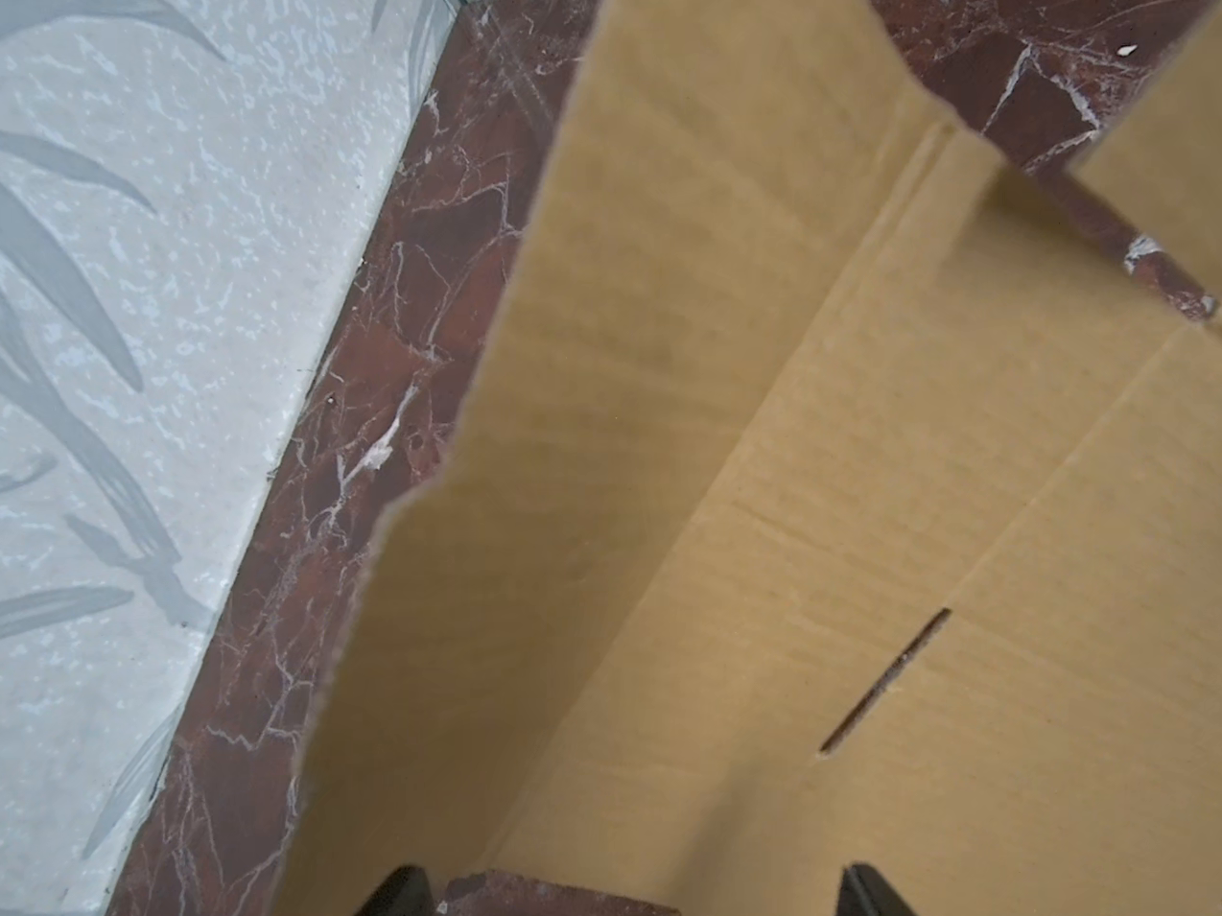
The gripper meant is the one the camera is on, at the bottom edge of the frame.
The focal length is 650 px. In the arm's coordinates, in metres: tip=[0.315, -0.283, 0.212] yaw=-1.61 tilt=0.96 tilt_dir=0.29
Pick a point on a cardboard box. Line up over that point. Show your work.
Cardboard box: at (846, 431)
Where the gripper would land: (775, 871)
Offset right in the image ≈ 0.038 m
Offset up in the image ≈ 0.066 m
Image right, in the arm's axes = (cos(yaw), sin(yaw)) = (cos(-1.61), sin(-1.61)) = (-0.039, -0.999)
Image up, in the arm's axes = (-sin(yaw), cos(yaw)) = (0.999, -0.039)
Move = offset right × image right + offset up × image up = 0.038 × (-0.039, -0.999) + 0.066 × (0.999, -0.039) = (0.064, -0.041) m
Target = tip + move = (0.315, -0.283) + (0.064, -0.041) = (0.379, -0.324) m
Length of the move = √(0.064² + (-0.041)²) = 0.076 m
Lined up before moving (within 0.02 m)? 0.076 ≥ 0.02, so no
